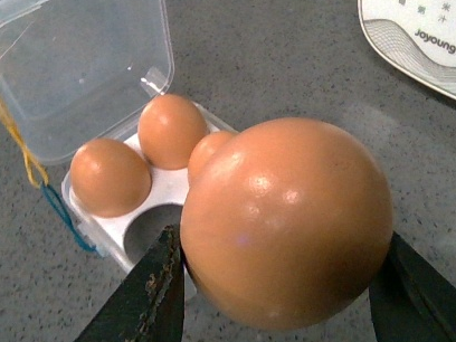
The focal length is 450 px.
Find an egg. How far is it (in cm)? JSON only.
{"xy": [287, 225], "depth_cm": 7.8}
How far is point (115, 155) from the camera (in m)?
0.238
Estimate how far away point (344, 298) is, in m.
0.083
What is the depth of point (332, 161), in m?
0.083
